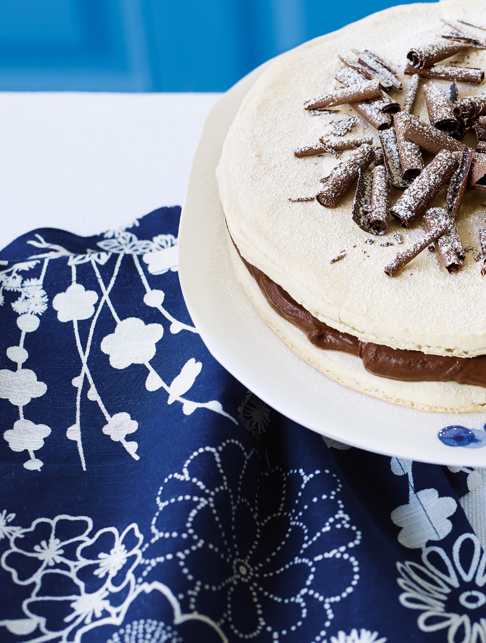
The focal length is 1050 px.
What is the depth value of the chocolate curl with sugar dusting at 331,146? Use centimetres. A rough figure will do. Roughly 50 centimetres
